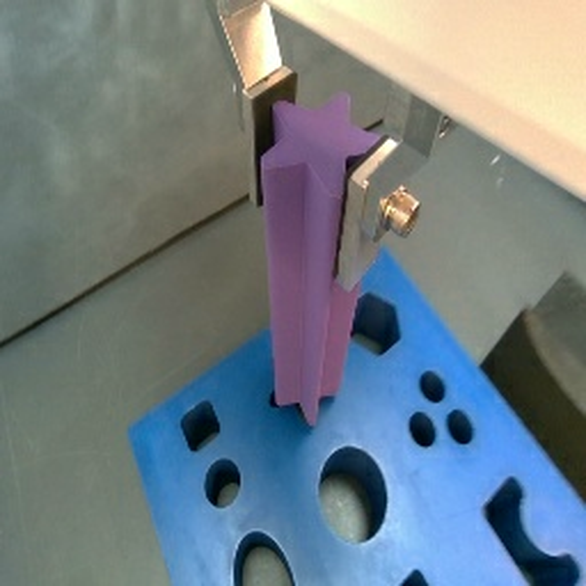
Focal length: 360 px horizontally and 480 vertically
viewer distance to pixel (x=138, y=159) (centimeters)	35.2
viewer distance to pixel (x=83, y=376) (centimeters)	31.3
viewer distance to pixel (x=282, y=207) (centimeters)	13.0
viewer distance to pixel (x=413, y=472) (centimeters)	23.1
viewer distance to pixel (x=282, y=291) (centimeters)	15.7
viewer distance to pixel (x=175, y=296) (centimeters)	35.0
